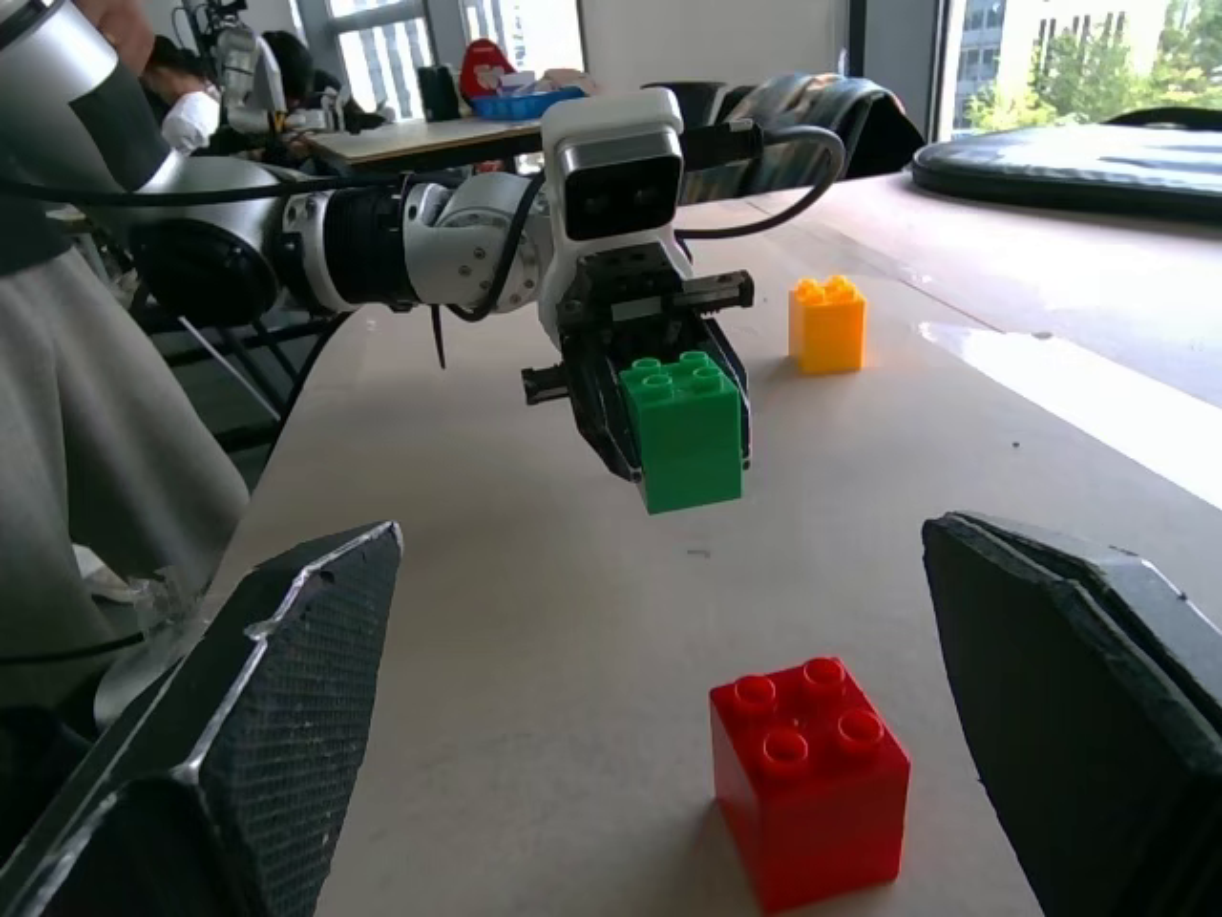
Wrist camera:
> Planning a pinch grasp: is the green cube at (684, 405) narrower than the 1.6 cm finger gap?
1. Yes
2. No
2
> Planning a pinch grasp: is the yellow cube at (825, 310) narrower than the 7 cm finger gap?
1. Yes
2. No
1
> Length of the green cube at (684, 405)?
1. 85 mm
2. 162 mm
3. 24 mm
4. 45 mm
4
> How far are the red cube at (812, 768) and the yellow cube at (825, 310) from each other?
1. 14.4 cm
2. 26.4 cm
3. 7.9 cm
2
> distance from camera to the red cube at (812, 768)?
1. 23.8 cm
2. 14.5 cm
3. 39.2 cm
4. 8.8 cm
2
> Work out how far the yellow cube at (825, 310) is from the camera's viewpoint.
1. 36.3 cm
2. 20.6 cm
1
